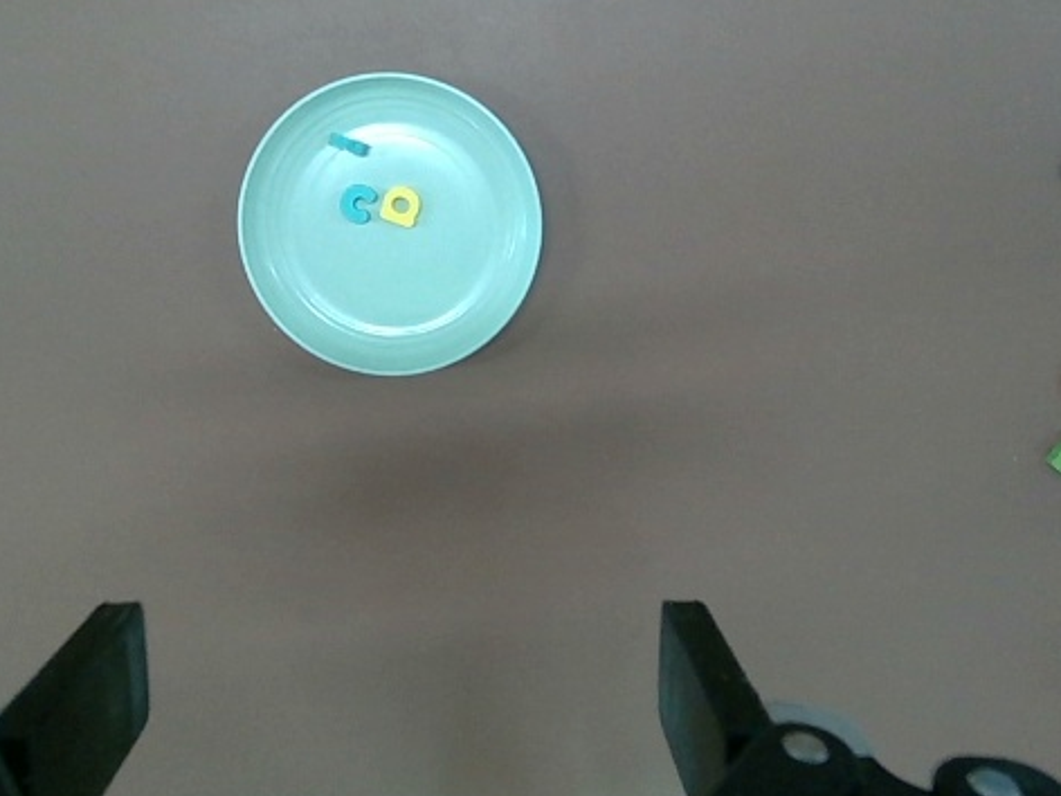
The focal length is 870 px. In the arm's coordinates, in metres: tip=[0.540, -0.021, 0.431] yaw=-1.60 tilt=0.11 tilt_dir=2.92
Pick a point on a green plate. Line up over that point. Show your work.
Green plate: pixel (477, 282)
Going straight down, the gripper lands at: (459, 257)
Gap right in the image ≈ 0.011 m
Gap up in the image ≈ -0.017 m
Image right, in the arm's axes = (cos(yaw), sin(yaw)) = (cos(-1.60), sin(-1.60)) = (-0.029, -1.000)
Image up, in the arm's axes = (-sin(yaw), cos(yaw)) = (1.000, -0.029)
Move = gap right × image right + gap up × image up = 0.011 × (-0.029, -1.000) + (-0.017) × (1.000, -0.029) = (-0.017, -0.011) m
Target = tip + move = (0.540, -0.021) + (-0.017, -0.011) = (0.523, -0.032) m
Length of the move = √((-0.017)² + (-0.011)²) = 0.02025 m
Lined up before moving (within 0.02 m)? 0.02025 ≥ 0.02, so no
